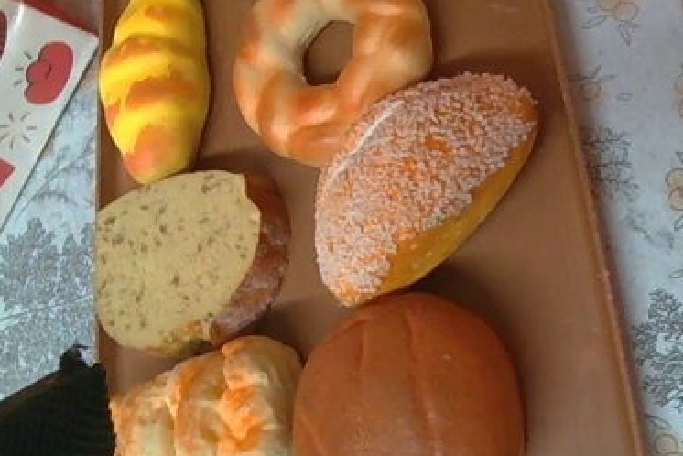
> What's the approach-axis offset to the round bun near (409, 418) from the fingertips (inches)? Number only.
4.2
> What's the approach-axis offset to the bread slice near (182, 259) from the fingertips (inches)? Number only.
8.3
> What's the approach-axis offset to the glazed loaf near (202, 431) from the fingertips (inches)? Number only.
5.2
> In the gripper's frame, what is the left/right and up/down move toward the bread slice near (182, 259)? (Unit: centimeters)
12.2 to the left and 12.4 down
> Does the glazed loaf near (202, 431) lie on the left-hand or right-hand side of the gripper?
left
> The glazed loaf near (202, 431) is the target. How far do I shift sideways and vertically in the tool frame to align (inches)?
3.7 to the left and 6.1 down
